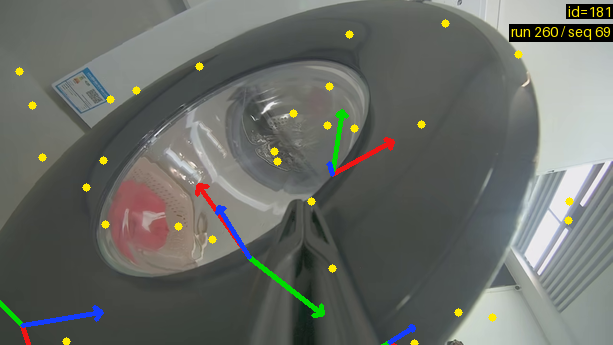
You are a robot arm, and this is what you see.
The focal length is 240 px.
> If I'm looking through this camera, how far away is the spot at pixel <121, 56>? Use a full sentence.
In camera coordinates, the spot at pixel <121, 56> has a depth of 367 millimeters.
